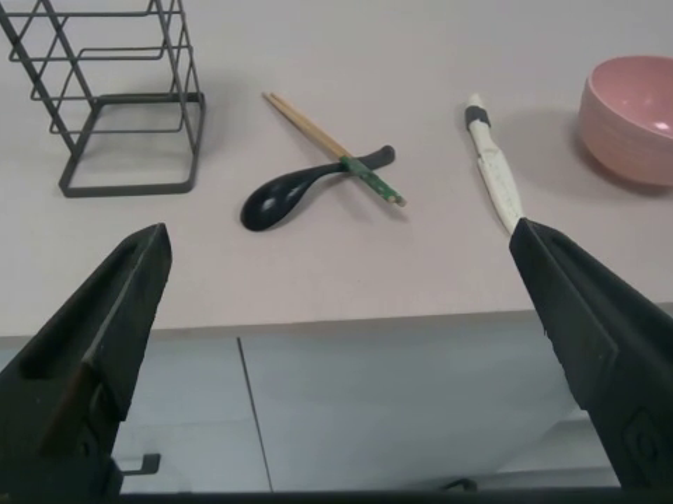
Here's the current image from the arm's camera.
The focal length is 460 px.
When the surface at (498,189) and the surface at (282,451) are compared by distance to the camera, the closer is the surface at (498,189).
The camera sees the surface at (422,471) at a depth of 90.4 cm.
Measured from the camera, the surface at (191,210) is 38.6 cm away.
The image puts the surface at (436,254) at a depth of 37.4 cm.
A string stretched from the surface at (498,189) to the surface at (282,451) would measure 47.1 cm.
